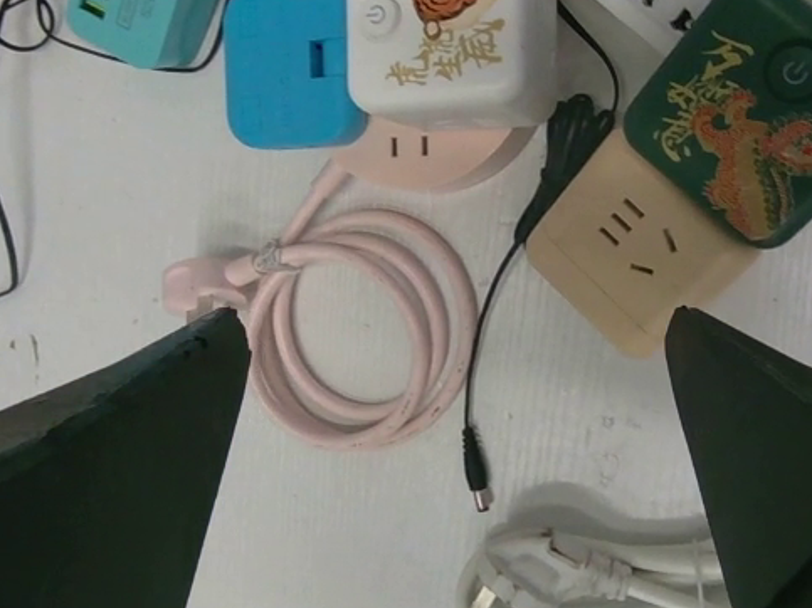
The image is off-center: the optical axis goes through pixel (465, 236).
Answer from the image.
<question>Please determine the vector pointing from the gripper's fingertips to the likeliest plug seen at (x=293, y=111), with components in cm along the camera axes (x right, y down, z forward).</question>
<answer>(-6.5, -6.6, 13.0)</answer>
